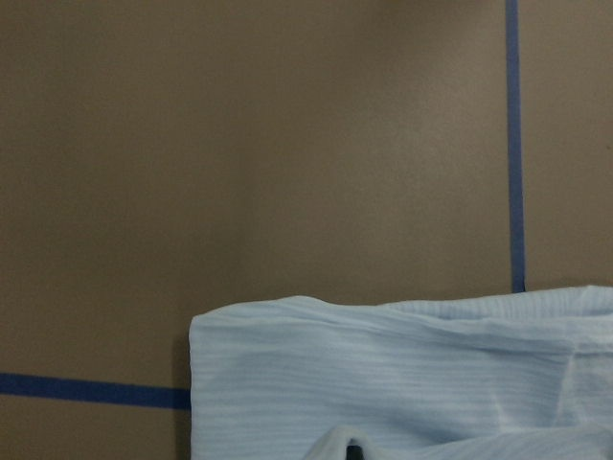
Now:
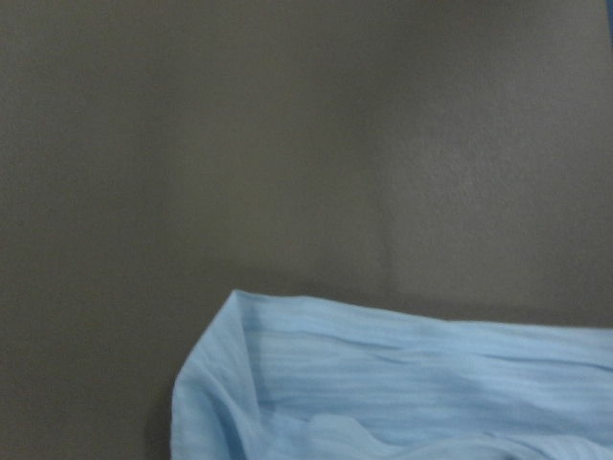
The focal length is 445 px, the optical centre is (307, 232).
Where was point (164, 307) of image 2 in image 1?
[185, 261]
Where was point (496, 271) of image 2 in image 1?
[423, 249]
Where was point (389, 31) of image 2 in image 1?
[359, 67]
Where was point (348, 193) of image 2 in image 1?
[321, 186]
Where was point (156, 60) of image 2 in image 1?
[182, 77]
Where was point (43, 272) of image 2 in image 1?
[96, 231]
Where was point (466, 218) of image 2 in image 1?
[405, 210]
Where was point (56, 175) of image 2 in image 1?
[105, 160]
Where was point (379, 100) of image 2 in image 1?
[348, 119]
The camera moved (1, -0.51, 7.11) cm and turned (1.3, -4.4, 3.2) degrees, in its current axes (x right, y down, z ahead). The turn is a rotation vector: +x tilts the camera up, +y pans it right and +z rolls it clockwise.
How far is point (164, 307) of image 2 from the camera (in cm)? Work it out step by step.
Match in image 1: (185, 261)
Lens distortion: small
With the camera's turn undone = (185, 261) rotated by (-1.3, 4.4, -3.2) degrees = (223, 276)
Parallax in x = 223 - 164 = 59 px
Pixels from centre = 223 - 307 = -84 px
Depth = (focal length * move right - pixels from centre * move ahead) / parallax = (445 * 1 - (-84) * 7.11) / 59 = (445 - (-597.24)) / 59 = 1042.24 / 59 = 17.7 cm
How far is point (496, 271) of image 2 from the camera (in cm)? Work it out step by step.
Match in image 1: (423, 249)
Lens distortion: small
With the camera's turn undone = (423, 249) rotated by (-1.3, 4.4, -3.2) degrees = (462, 252)
Parallax in x = 462 - 496 = -34 px
Pixels from centre = 462 - 307 = 155 px
Depth = (focal length * move right - pixels from centre * move ahead) / parallax = (445 * 1 - 155 * 7.11) / (-34) = (445 - 1102.05) / (-34) = -657.05 / (-34) = 19.3 cm
